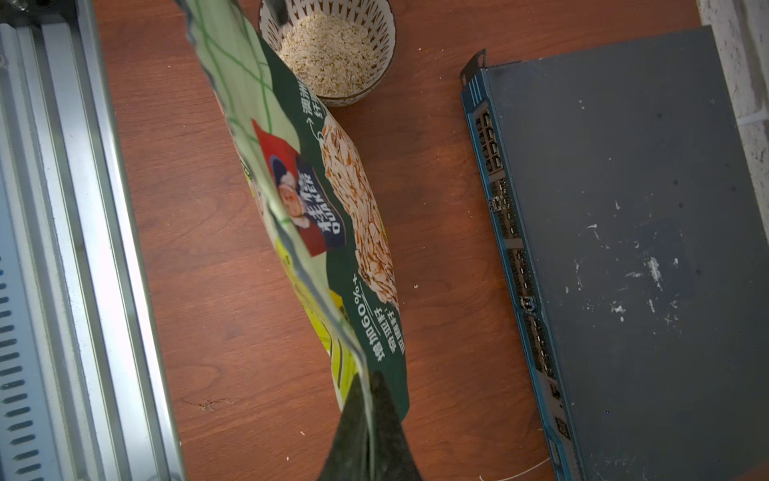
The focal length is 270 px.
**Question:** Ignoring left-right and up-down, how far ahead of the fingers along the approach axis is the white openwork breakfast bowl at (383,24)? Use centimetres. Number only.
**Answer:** 23.4

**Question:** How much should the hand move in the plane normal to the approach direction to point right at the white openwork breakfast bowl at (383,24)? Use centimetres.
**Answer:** right 0.9 / up 13.9

